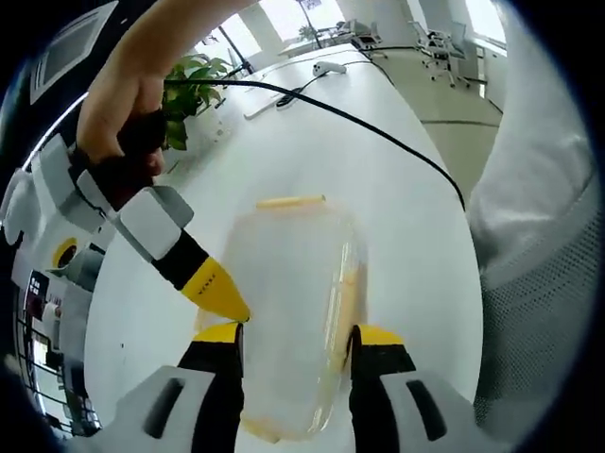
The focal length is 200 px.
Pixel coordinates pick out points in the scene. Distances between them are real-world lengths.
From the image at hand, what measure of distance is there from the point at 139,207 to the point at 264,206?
21.8 centimetres

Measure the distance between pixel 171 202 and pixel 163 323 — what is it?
0.279 m

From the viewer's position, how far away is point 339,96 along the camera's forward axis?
1.305 ft

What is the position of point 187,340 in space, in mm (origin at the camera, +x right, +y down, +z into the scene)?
(-159, 152, 222)

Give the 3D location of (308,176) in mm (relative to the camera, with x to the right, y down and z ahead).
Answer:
(13, -83, 284)

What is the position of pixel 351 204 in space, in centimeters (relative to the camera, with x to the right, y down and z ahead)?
(6.1, -3.5, 23.2)

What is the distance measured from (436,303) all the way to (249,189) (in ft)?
1.022

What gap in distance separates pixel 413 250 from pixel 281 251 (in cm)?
14.8

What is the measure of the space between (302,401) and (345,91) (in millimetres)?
600

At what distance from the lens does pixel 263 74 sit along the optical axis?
101.5 centimetres

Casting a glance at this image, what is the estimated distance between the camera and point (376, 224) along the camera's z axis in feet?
0.675

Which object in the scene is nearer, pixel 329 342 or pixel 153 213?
pixel 153 213

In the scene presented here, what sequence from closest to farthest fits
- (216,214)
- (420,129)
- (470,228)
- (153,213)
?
(153,213) < (470,228) < (420,129) < (216,214)

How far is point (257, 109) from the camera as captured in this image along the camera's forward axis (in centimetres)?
54.0

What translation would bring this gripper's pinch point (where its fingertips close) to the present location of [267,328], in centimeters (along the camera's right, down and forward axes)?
(-3.2, 5.1, 7.0)

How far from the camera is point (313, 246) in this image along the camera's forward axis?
0.731ft

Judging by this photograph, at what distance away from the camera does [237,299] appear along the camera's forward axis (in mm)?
112

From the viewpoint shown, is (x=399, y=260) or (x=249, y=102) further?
(x=249, y=102)

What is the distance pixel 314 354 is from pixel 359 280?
0.274ft

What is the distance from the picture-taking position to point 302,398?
14.2cm

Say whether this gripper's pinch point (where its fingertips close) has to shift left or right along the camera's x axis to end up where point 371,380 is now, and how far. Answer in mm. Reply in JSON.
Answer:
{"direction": "right", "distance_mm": 29}

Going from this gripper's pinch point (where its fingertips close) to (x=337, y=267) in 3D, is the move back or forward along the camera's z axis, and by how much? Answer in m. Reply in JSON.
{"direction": "forward", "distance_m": 0.075}

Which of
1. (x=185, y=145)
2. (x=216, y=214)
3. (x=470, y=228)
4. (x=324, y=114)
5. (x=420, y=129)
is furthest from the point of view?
(x=185, y=145)

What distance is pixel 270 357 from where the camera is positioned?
0.175 m

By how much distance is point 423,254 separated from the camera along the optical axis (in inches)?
6.64

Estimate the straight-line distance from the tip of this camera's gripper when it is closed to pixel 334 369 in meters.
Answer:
0.081

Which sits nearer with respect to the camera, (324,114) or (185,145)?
(324,114)
